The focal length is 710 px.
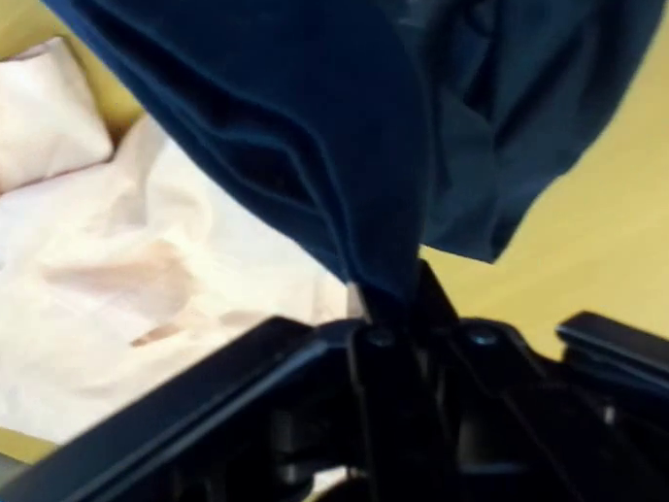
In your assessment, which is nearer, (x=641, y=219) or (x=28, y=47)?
(x=28, y=47)

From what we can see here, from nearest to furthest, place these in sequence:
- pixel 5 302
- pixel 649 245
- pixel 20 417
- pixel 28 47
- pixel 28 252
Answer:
pixel 28 47
pixel 28 252
pixel 5 302
pixel 649 245
pixel 20 417

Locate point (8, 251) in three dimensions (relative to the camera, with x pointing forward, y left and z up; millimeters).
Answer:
(311, 147, 0)

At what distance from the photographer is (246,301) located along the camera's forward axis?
14.79 inches

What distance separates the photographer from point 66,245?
313mm

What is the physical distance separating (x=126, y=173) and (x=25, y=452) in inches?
11.22

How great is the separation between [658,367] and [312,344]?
0.186 feet

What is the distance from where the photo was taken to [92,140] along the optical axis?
0.289 metres

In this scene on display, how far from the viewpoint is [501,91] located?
0.280 m

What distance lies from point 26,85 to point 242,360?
0.201 meters

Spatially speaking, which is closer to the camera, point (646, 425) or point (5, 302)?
point (646, 425)

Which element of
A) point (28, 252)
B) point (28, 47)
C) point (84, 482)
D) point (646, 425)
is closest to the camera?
point (84, 482)

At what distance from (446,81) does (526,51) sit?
3.1 cm

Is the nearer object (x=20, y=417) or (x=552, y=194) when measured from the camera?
(x=552, y=194)

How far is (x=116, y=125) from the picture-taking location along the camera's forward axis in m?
0.295

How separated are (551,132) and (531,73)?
31 mm

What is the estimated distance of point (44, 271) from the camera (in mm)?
324

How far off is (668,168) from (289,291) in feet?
0.624

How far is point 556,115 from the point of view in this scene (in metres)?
0.292

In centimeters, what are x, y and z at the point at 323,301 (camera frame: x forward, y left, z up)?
(38.1, 0.6, -2.7)

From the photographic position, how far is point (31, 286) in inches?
13.20

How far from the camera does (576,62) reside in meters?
0.277

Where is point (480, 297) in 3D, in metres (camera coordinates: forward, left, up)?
(0.405, -0.080, -0.026)
